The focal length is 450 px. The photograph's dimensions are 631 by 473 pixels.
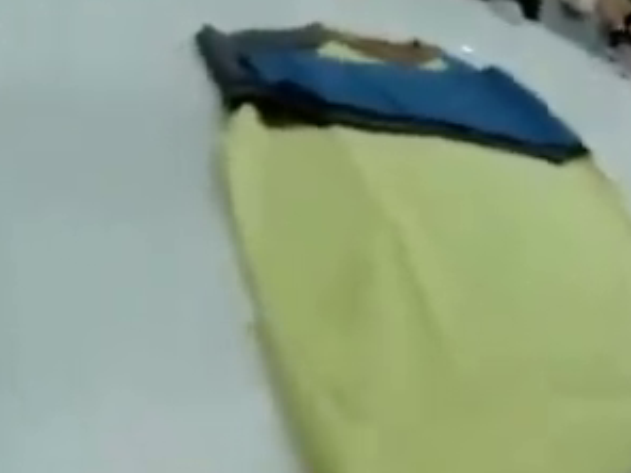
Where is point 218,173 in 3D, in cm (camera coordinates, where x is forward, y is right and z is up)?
(22.9, -5.0, 3.3)

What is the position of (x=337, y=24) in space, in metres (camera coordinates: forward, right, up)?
(0.489, 0.021, 0.249)

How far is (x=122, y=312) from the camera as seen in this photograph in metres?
0.160

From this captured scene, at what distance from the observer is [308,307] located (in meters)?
0.179

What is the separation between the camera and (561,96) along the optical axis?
58.7 centimetres

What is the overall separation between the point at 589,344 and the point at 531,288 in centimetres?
4.4

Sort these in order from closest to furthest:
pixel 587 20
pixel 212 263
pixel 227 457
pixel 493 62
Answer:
pixel 227 457
pixel 212 263
pixel 493 62
pixel 587 20

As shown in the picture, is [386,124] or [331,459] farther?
[386,124]

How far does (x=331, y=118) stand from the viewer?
28.7 centimetres

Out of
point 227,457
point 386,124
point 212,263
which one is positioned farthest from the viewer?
point 386,124

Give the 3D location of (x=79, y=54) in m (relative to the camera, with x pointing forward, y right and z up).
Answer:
(0.312, -0.190, 0.155)

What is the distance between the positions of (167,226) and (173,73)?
165mm

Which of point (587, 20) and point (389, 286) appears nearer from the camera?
point (389, 286)

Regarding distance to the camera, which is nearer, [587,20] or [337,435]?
[337,435]

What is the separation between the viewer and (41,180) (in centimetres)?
20.1

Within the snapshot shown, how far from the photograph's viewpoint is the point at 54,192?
19.6cm

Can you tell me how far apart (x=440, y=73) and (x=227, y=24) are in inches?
8.32

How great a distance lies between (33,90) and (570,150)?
0.444 m

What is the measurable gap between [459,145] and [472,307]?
0.529 feet

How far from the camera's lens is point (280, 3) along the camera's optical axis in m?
0.514

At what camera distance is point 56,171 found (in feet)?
0.680

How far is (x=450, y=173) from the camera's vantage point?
28.6cm

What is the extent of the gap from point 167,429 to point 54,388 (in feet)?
0.143
